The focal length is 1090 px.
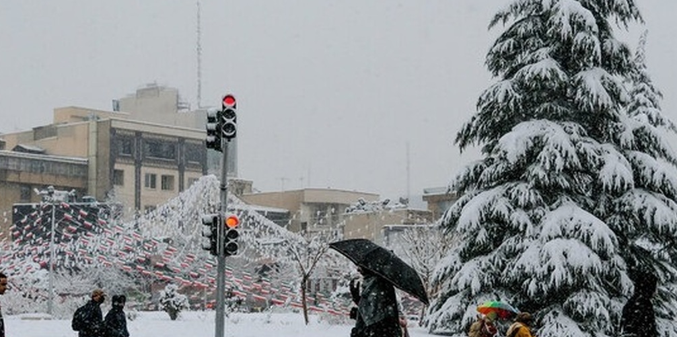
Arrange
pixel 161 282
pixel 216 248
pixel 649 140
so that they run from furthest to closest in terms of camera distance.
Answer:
pixel 161 282, pixel 649 140, pixel 216 248

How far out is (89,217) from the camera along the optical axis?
76710 millimetres

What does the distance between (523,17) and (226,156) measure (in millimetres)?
8406

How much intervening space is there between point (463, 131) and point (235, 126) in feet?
22.8

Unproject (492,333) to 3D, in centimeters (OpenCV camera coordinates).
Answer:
(245, 263, 1732)

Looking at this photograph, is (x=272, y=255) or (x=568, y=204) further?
(x=272, y=255)

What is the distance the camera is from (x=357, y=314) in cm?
938

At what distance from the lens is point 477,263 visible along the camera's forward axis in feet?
83.4

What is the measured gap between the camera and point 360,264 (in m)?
8.90

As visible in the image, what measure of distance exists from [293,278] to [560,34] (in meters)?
29.7

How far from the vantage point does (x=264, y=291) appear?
49.5 m

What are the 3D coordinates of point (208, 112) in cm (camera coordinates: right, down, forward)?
(-267, -114, 2226)

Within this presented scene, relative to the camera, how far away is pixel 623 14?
26089 millimetres

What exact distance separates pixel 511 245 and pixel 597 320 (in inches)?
106

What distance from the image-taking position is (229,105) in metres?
22.4

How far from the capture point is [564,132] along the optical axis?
25.2 m

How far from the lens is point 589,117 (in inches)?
1024

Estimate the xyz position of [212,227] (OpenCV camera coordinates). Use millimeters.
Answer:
(-2606, 1209, 22453)

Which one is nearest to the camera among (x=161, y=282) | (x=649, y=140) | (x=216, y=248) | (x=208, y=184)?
(x=216, y=248)

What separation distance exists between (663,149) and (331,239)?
92.6 feet

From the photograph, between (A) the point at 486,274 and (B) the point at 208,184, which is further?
(B) the point at 208,184

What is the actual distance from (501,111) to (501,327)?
510 cm

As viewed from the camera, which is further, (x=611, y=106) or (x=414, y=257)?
(x=414, y=257)
